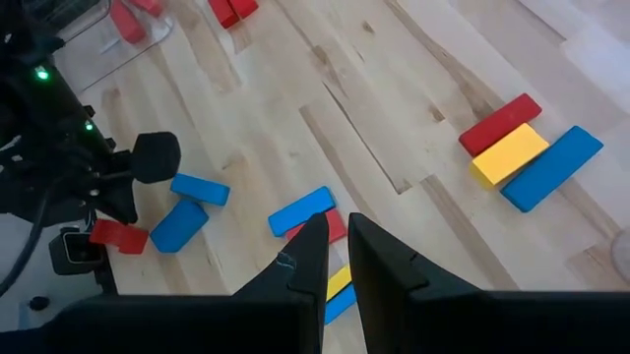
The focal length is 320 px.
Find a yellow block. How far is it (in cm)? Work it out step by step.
Position in the image: (506, 156)
Edges: (498, 142), (517, 168)
Span in the image = √((517 - 498)² + (168 - 142)²) = 32 px
True span ≈ 2.9 cm
Distance = focal length × true span / span in the image = 320 × 2.9 / 32 = 29.0 cm
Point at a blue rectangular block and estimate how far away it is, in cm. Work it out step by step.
Position in the image: (316, 203)
Edges: (270, 229), (331, 194)
Span in the image = √((331 - 270)² + (229 - 194)²) = 70 px
True span ≈ 7.7 cm
Distance = focal length × true span / span in the image = 320 × 7.7 / 70 = 35.2 cm
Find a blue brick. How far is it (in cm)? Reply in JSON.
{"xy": [189, 186], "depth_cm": 39.8}
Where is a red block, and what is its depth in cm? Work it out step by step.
Position in the image: (522, 109)
Edges: (464, 147), (534, 101)
Span in the image = √((534 - 464)² + (147 - 101)²) = 84 px
True span ≈ 7.9 cm
Distance = focal length × true span / span in the image = 320 × 7.9 / 84 = 30.1 cm
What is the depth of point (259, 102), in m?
0.416
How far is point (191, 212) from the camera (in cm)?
37.6
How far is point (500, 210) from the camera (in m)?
0.309
